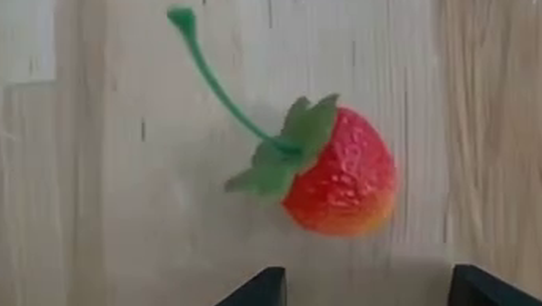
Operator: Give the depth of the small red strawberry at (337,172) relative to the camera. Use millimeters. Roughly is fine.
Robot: Approximately 98 millimeters
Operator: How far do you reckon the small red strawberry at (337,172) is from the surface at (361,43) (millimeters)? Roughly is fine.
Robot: Approximately 33 millimeters
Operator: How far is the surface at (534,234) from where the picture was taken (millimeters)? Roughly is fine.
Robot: Approximately 102 millimeters
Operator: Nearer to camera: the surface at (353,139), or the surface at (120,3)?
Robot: The surface at (353,139)
